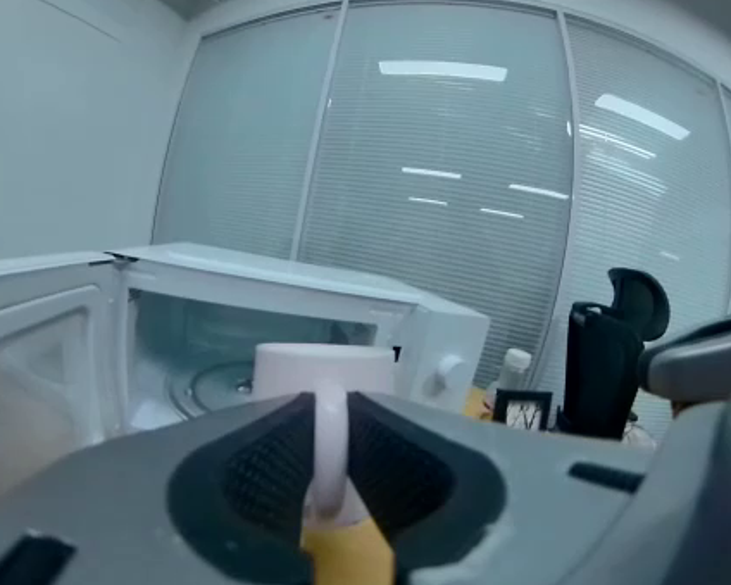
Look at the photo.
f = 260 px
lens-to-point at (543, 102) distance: 32 inches
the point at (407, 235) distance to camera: 40 inches
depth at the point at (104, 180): 39 inches
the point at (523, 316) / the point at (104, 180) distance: 88 inches
